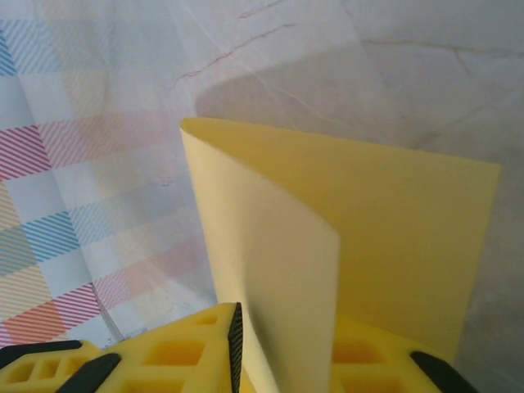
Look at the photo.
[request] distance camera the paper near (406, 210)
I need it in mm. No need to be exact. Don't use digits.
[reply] sixty-three millimetres
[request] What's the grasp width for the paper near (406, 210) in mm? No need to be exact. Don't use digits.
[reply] thirty-nine millimetres
